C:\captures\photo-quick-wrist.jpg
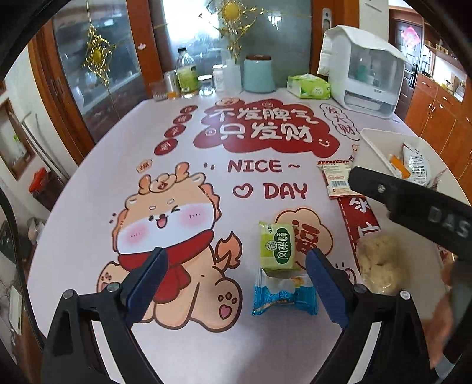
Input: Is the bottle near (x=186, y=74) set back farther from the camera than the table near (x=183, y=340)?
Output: Yep
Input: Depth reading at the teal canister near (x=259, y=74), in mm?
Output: 490 mm
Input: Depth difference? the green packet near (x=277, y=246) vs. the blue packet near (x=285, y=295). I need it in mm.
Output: 48 mm
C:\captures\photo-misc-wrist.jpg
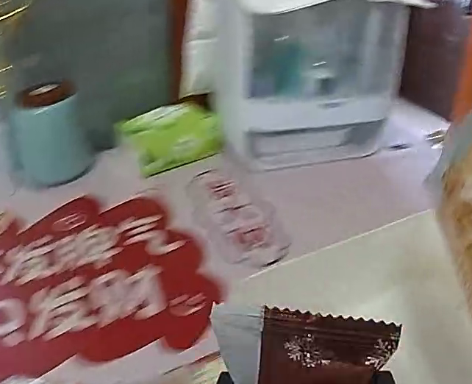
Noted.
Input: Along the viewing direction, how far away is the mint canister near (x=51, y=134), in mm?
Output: 610 mm
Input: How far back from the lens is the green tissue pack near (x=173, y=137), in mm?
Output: 654 mm
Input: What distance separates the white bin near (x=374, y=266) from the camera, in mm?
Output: 409 mm
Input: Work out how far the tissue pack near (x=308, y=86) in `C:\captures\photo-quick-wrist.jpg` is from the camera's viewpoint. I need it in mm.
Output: 473 mm
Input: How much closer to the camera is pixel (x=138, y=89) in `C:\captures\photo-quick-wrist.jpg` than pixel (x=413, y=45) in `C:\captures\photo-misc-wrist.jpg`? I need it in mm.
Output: 1586 mm
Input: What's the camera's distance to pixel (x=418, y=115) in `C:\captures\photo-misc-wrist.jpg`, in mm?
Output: 2951 mm
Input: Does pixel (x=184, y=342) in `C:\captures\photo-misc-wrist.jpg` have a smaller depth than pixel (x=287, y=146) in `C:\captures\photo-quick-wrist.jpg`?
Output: Nope
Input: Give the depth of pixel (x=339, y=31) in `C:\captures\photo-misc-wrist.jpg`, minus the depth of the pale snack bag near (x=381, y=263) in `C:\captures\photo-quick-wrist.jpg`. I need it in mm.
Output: 445 mm
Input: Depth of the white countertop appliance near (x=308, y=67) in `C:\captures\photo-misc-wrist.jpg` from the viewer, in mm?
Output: 612 mm
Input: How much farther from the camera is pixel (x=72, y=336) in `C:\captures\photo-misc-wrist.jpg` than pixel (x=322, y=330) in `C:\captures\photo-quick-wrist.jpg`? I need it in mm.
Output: 254 mm
